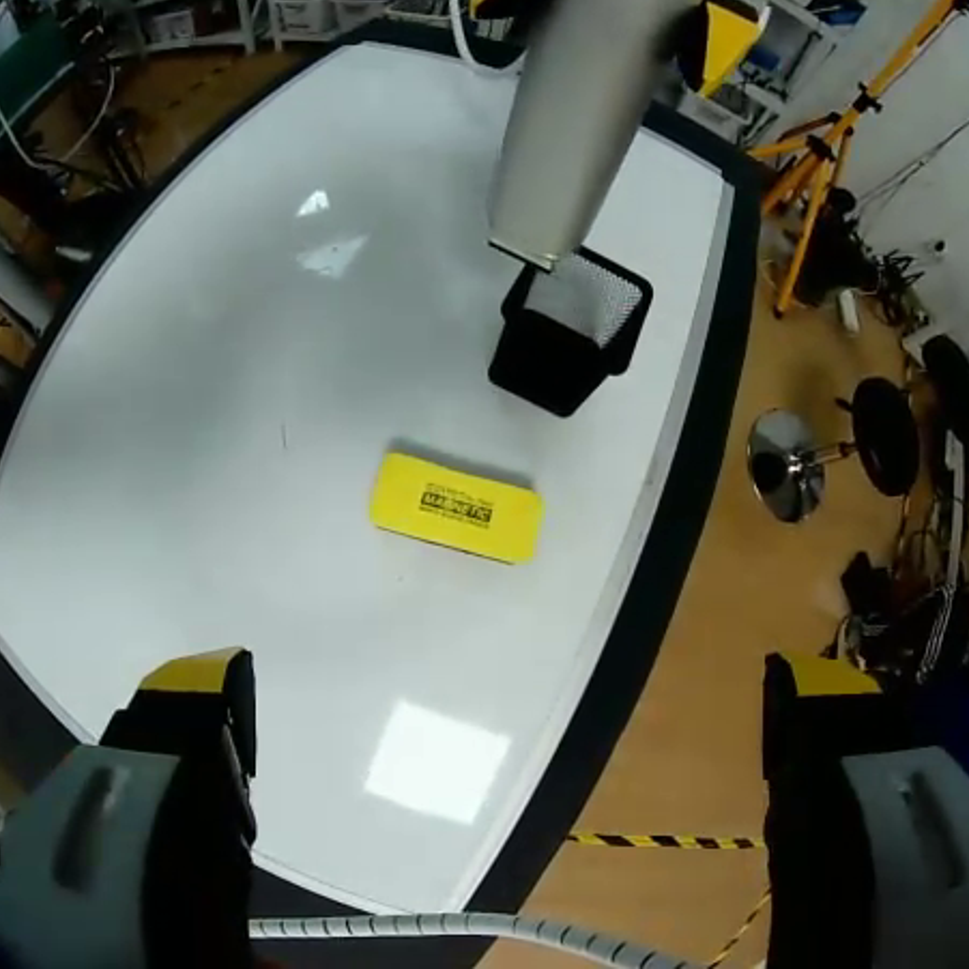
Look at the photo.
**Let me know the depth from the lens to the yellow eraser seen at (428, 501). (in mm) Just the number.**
283

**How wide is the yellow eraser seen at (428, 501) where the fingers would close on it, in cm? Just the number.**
4.5

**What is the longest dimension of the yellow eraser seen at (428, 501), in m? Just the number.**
0.107

